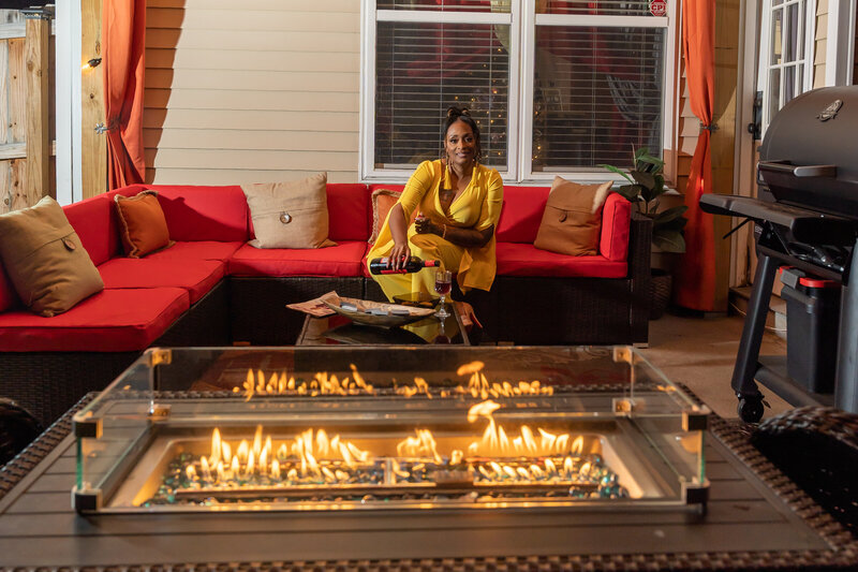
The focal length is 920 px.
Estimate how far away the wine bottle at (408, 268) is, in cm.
409.4
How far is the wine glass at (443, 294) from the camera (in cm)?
349.2
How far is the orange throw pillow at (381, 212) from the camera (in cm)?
544.9
